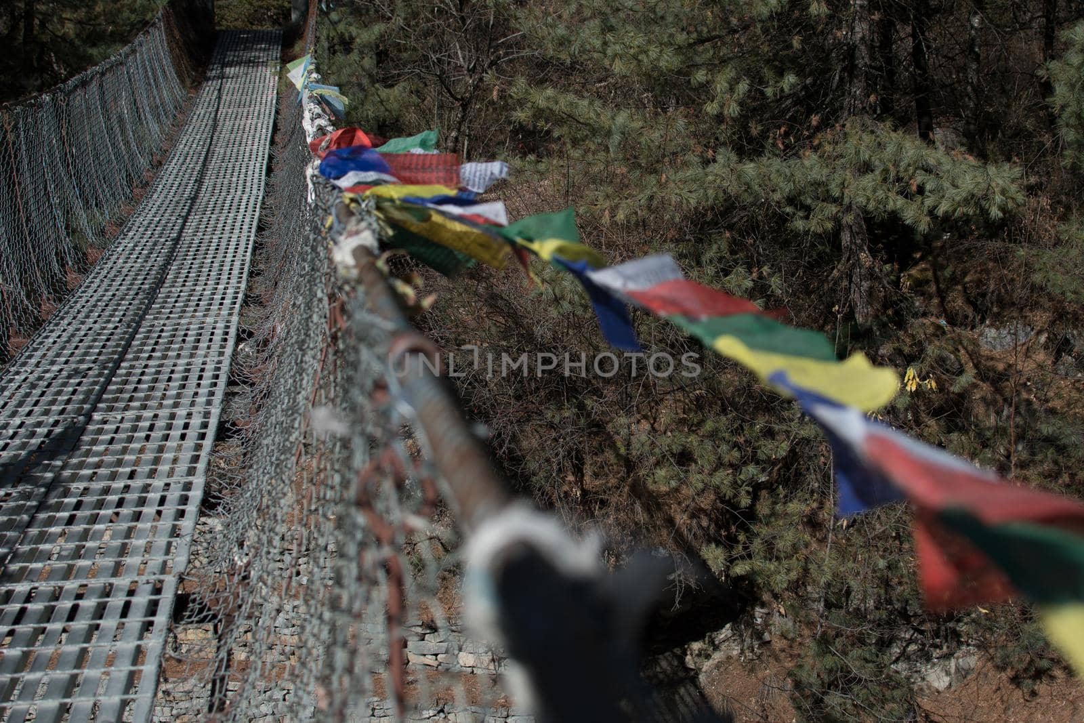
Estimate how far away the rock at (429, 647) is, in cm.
623.8
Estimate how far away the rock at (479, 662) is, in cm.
620.3
